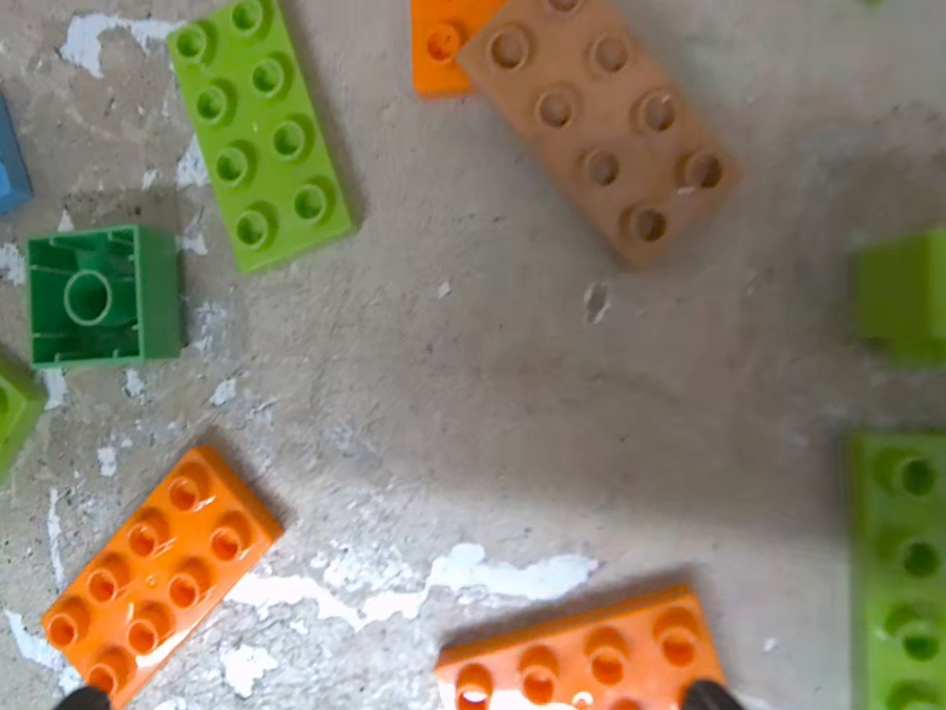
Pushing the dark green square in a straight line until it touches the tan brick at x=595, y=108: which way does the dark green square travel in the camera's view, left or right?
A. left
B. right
B.
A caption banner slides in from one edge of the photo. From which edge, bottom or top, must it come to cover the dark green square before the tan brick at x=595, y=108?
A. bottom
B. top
A.
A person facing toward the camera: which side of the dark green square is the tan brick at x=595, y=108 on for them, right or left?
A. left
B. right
A.
